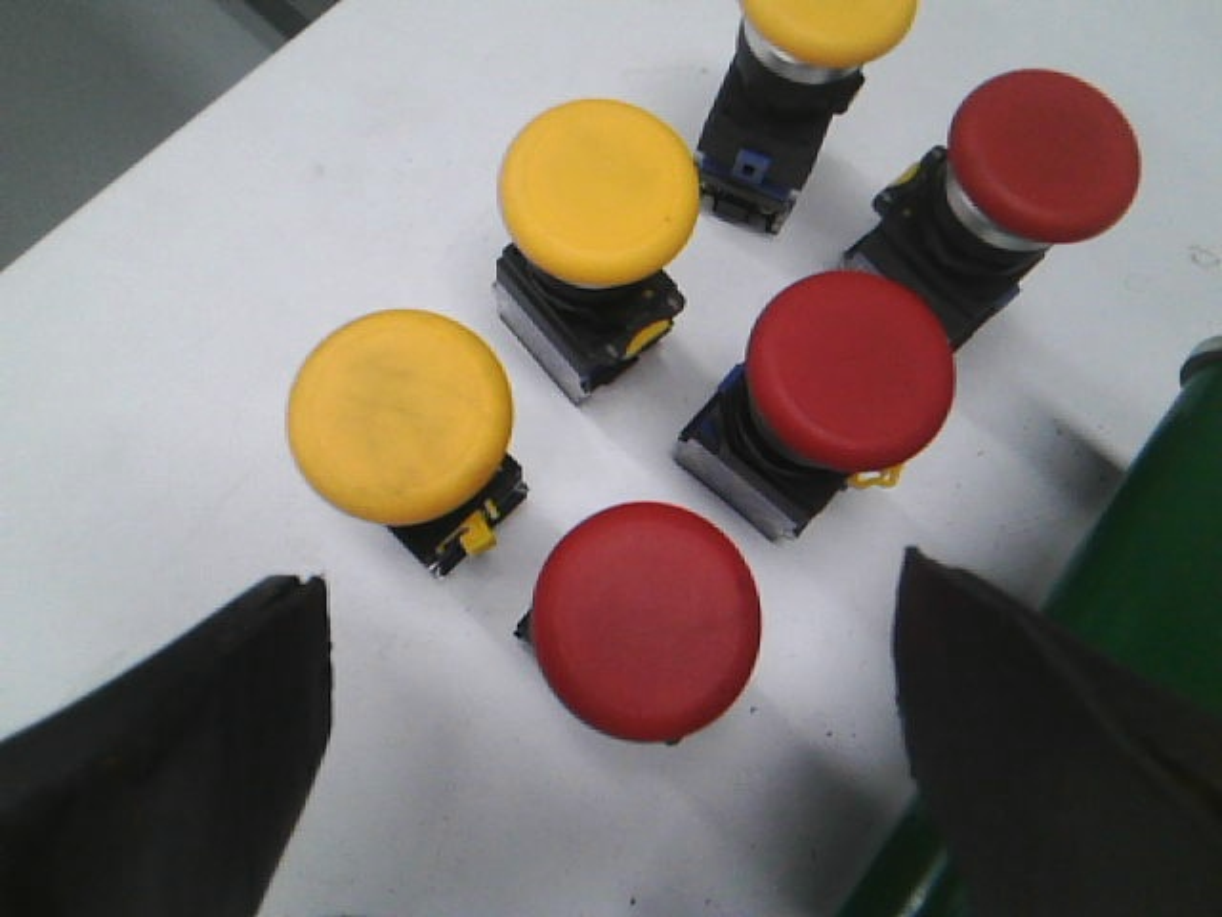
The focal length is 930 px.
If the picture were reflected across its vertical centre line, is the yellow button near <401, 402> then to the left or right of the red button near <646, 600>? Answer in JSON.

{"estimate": "right"}

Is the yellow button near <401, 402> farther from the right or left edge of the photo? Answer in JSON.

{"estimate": "right"}

